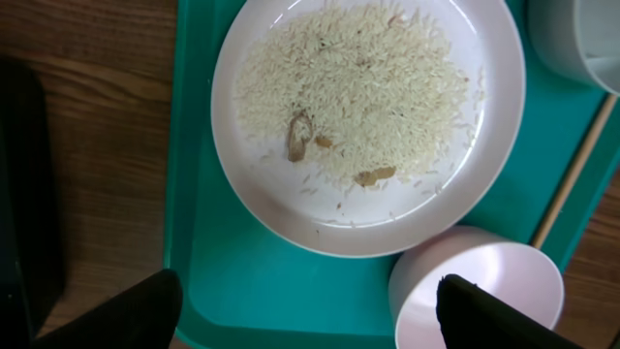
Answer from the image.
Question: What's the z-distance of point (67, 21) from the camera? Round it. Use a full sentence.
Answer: From the viewpoint of this photo, point (67, 21) is 7 inches away.

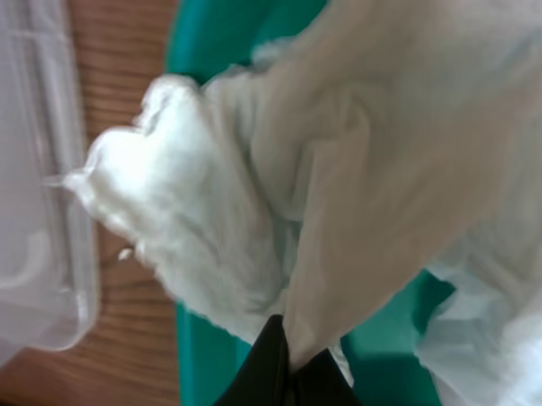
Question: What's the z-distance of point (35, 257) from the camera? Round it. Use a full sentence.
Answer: From the viewpoint of this photo, point (35, 257) is 6 inches away.

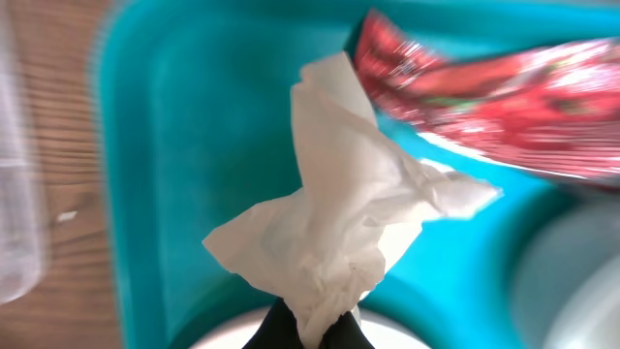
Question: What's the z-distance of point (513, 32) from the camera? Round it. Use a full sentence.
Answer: From the viewpoint of this photo, point (513, 32) is 5 inches away.

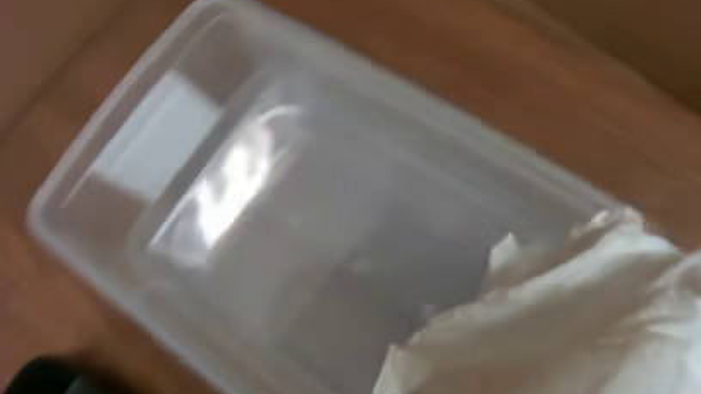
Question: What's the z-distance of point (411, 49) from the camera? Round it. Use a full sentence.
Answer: From the viewpoint of this photo, point (411, 49) is 18 inches away.

